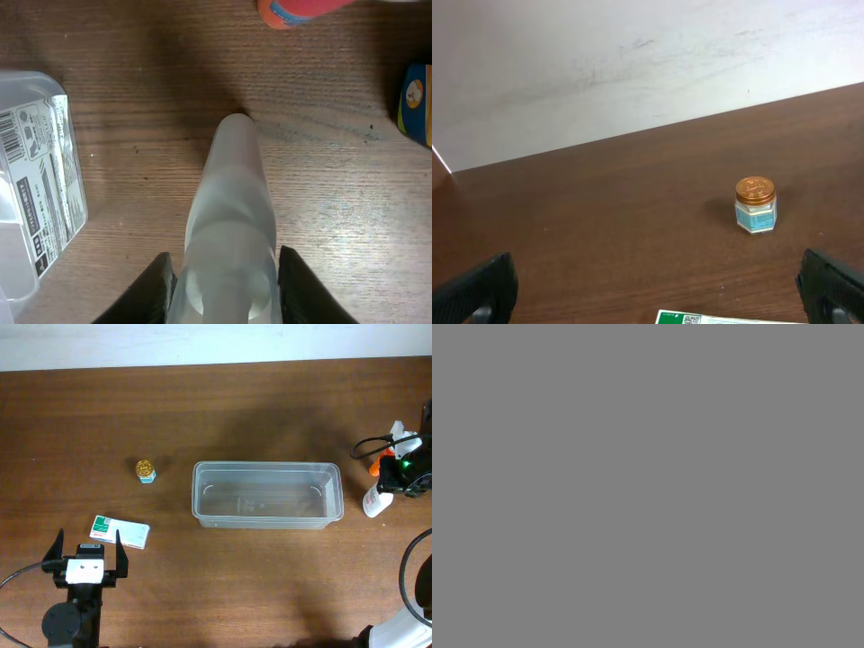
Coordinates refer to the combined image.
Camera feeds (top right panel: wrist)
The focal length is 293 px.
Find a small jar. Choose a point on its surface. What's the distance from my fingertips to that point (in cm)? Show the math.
Where the fingertips would meet: pixel (657, 266), depth ~ 9.5 cm
Small jar: pixel (755, 206), depth ~ 29.7 cm
Ahead = object depth - fingertip depth = 29.7 - 9.5 = 20.2 cm
Right of the fingertips ~ 9.7 cm
Down from the fingertips ~ 1.1 cm
Straight-line distance = sqrt(ahead**2 + right**2 + down**2) = sqrt(20.2**2 + 9.7**2 + 1.1**2) = 22.4 cm
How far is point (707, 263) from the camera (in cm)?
30.1
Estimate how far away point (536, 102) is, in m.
0.60
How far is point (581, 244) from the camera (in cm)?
36.9
